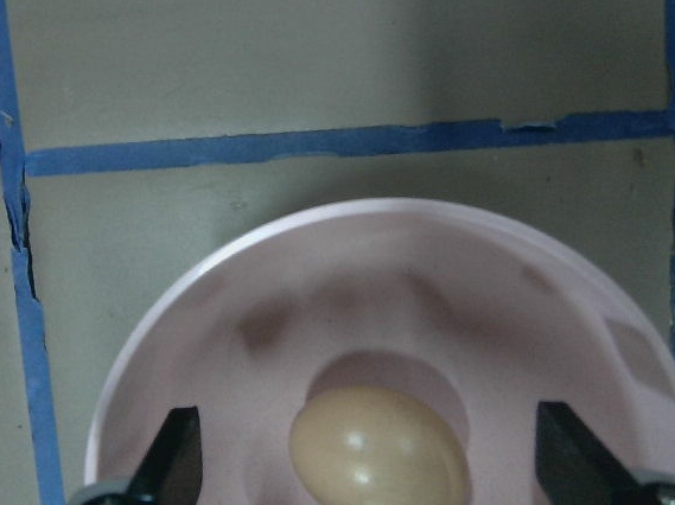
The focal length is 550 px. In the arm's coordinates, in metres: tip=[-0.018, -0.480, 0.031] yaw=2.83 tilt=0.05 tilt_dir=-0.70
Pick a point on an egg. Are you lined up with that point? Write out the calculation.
Egg: pixel (377, 452)
Where the gripper would land: (362, 406)
Error right in the picture ≈ 0.005 m
Error up in the picture ≈ -0.011 m
Picture right, in the arm's axes = (cos(yaw), sin(yaw)) = (cos(2.83), sin(2.83)) = (-0.952, 0.307)
Picture up, in the arm's axes = (-sin(yaw), cos(yaw)) = (-0.307, -0.952)
Move = error right × picture right + error up × picture up = 0.005 × (-0.952, 0.307) + (-0.011) × (-0.307, -0.952) = (-0.001, 0.012) m
Goal = tip + move = (-0.018, -0.480) + (-0.001, 0.012) = (-0.019, -0.468) m
Length of the move = √((-0.001)² + 0.012²) = 0.012 m
Lined up (within 0.02 m)? 0.012 < 0.02, so yes
